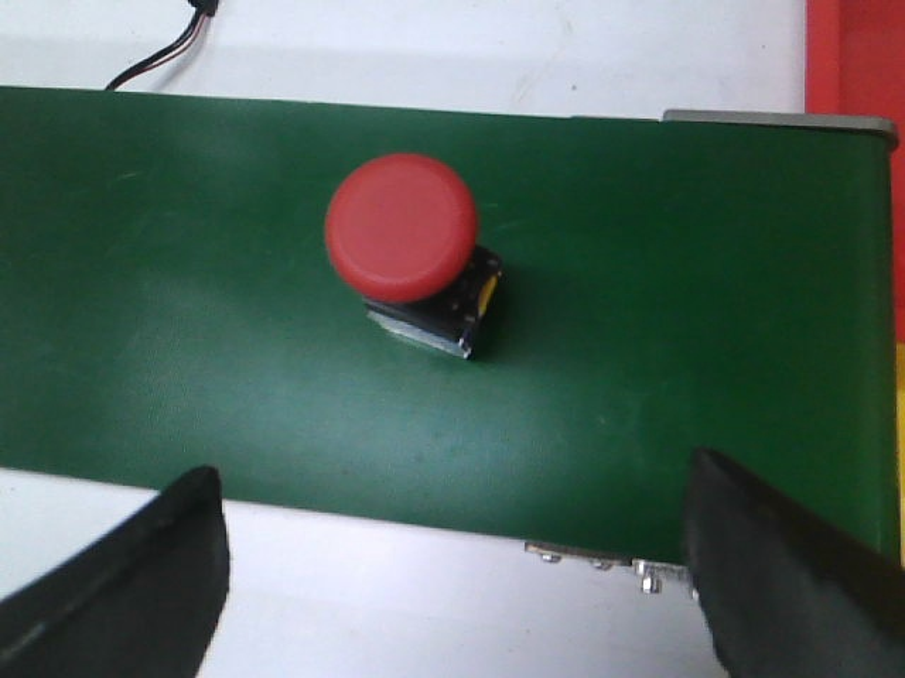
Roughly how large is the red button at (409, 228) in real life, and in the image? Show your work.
Real size ~ 3.7 cm
Opposite edges: (325, 228), (477, 228)
Size in the image = 477 - 325 = 152 px
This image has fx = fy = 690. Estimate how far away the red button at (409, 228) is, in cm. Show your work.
Depth = focal length * real size / size in the image = 690 * 3.7 / 152 = 16.8 cm
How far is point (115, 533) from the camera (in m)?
0.091
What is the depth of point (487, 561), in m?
0.284
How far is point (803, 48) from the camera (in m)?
0.297
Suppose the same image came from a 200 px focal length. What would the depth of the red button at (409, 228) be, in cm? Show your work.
Depth = focal length * real size / size in the image = 200 * 3.7 / 152 = 4.9 cm
